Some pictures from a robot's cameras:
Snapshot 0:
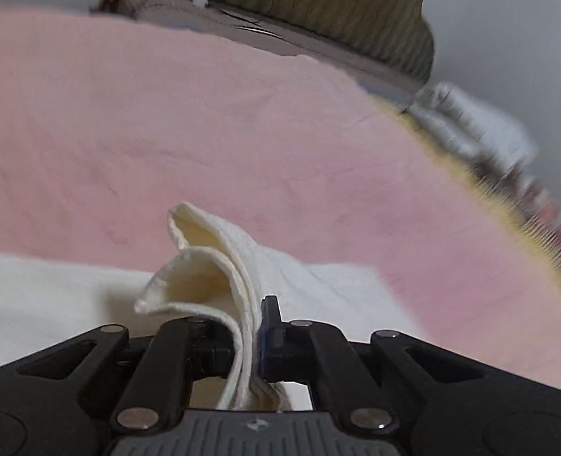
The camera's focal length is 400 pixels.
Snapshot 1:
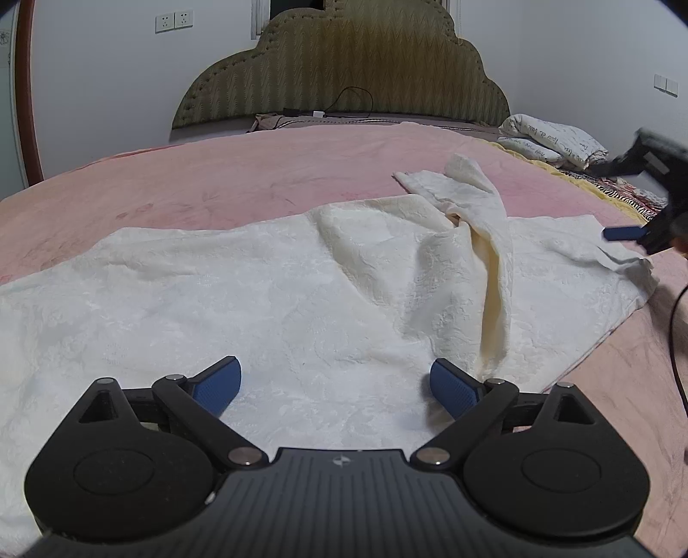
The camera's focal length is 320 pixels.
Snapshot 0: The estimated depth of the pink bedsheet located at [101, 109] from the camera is 0.342m.
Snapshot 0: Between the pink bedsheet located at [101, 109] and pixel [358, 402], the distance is 0.363m.
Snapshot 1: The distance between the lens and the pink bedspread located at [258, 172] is 0.406m.
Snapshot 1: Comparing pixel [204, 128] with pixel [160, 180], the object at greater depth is pixel [204, 128].
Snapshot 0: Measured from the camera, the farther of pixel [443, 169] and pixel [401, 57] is pixel [401, 57].
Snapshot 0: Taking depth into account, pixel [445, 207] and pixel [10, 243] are 0.531m apart.
